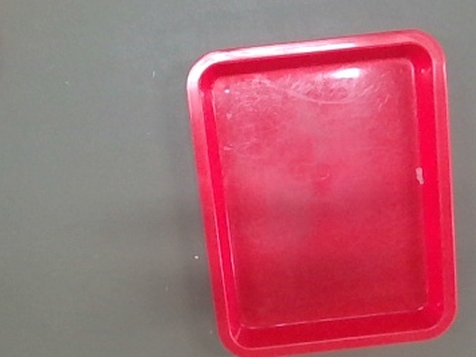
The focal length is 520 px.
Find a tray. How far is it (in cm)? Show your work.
Location: (322, 136)
Endpoints: (312, 42), (345, 346)
Span in the image = √((345 − 312)² + (346 − 42)²) = 306 px
Real span ≈ 32.6 cm
Distance = focal length × real span / span in the image = 520 × 32.6 / 306 = 55.4 cm
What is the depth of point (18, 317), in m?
0.592
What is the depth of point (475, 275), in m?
0.588
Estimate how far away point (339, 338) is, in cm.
57.1
